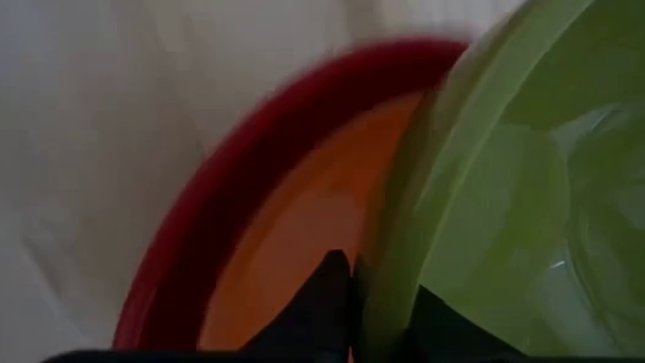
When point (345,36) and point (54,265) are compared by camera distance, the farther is point (345,36).
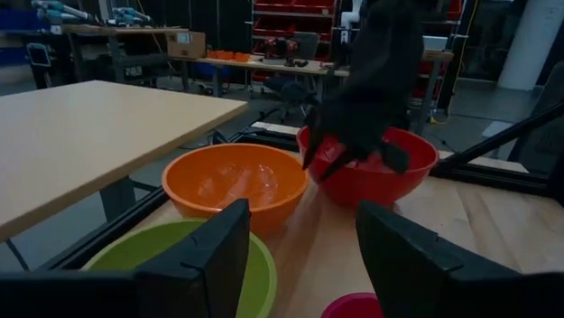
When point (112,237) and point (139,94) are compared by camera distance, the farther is point (139,94).
